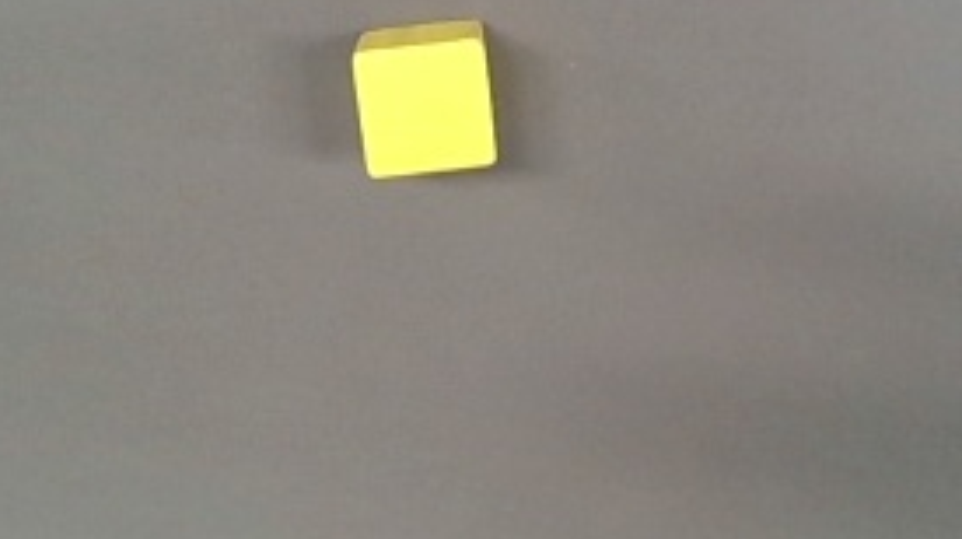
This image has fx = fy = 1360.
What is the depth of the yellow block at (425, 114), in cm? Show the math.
Physical size ≈ 5.7 cm
Opposite edges: (415, 24), (432, 174)
Size in the image = √((432 - 415)² + (174 - 24)²) = 151 px
Distance from the camera = focal length × physical size / size in the image = 1360 × 5.7 / 151 = 51.3 cm
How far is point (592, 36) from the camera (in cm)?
55.3
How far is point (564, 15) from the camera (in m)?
0.550
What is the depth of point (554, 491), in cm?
60.8
